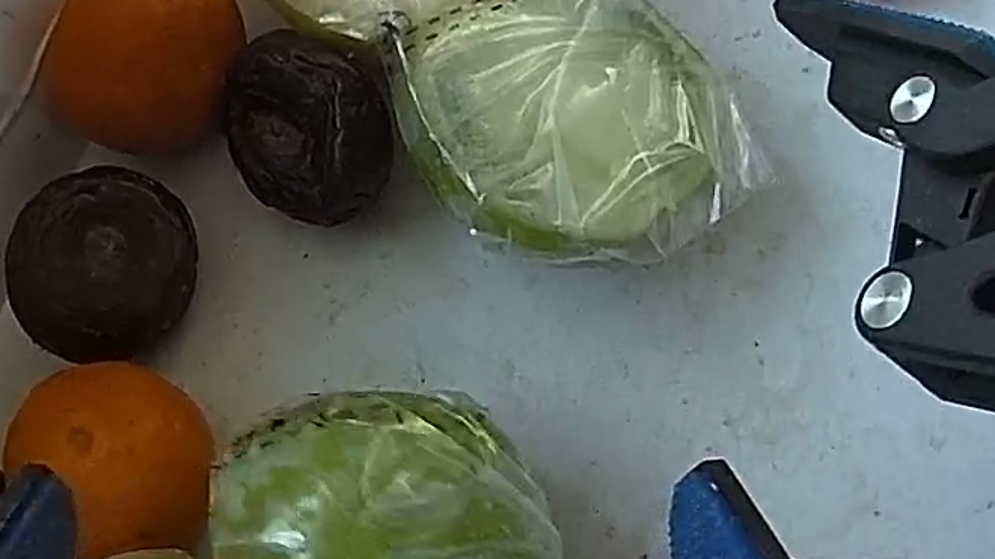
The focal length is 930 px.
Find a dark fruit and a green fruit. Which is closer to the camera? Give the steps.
Dark fruit: pixel (104, 250), depth ≈ 17.9 cm
Green fruit: pixel (380, 529), depth ≈ 12.3 cm
Depths: 12.3 < 17.9
Closer to the camera: green fruit
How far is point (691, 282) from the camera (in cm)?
18.4
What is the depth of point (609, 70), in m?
0.165
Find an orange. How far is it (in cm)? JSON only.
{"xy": [145, 39], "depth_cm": 18.2}
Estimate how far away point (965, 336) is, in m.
0.083
